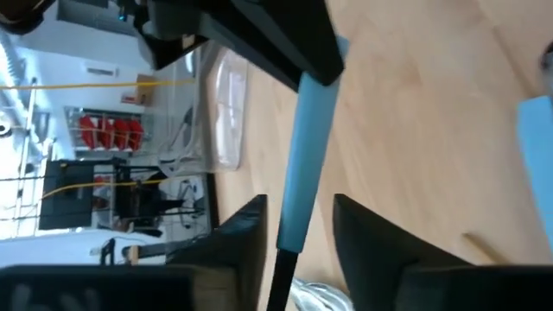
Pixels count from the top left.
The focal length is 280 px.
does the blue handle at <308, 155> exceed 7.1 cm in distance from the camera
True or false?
true

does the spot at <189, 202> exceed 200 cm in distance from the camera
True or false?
true

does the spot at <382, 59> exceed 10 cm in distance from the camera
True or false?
true

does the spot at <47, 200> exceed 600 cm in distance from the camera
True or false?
false

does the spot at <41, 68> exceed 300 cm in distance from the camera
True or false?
true

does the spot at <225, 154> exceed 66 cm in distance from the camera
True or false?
false

